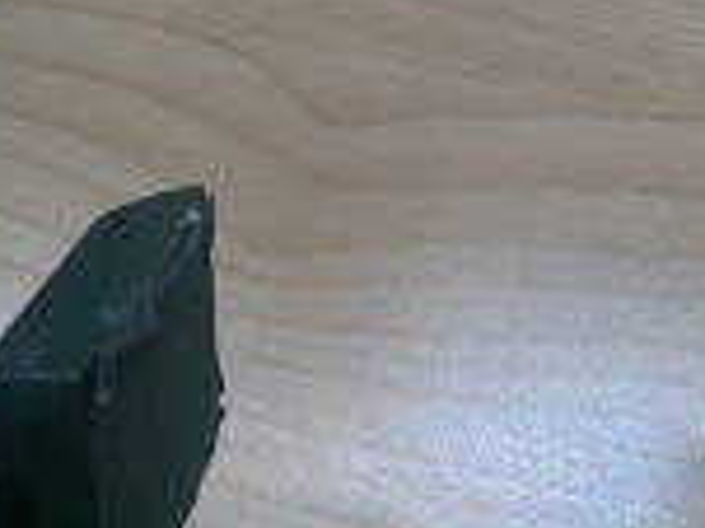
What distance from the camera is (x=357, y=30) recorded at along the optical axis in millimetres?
178

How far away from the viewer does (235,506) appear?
0.146 m

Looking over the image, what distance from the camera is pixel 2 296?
0.168 meters

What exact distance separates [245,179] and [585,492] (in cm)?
7.4

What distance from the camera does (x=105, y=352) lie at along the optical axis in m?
0.072

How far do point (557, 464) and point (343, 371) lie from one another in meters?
0.034

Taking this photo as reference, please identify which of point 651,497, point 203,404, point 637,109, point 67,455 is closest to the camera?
point 67,455

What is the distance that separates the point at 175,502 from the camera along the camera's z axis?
0.283 feet

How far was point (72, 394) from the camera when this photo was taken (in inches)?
2.71

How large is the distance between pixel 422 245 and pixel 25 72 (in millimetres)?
83

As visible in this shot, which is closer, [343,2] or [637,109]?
[637,109]

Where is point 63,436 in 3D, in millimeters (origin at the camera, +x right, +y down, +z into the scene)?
(-19, 11, 69)

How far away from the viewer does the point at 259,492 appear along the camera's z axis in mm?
147

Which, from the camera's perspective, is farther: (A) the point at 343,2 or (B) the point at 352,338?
(A) the point at 343,2

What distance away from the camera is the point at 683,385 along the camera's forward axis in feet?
0.465

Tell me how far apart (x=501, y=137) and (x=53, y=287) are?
0.097m

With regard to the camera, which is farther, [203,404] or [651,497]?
[651,497]

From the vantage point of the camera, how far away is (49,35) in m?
0.190

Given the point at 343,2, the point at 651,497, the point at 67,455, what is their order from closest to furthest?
the point at 67,455, the point at 651,497, the point at 343,2

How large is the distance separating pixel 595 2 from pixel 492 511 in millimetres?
88

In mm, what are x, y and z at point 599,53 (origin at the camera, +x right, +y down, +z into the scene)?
(42, -35, 167)

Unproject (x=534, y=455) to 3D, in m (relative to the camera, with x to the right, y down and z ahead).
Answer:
(0.025, 0.026, 0.142)
